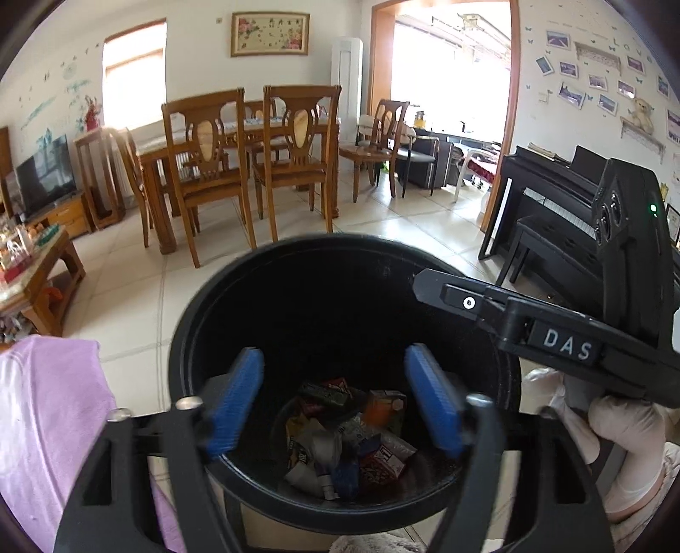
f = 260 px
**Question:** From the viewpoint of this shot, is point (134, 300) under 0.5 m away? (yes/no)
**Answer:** no

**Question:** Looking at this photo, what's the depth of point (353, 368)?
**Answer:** about 39.4 cm

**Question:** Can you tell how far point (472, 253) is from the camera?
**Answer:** about 177.5 cm

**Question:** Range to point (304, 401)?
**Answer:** about 40.1 cm

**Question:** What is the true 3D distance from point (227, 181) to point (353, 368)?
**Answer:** about 136.6 cm

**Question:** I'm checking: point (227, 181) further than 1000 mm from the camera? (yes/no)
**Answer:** yes

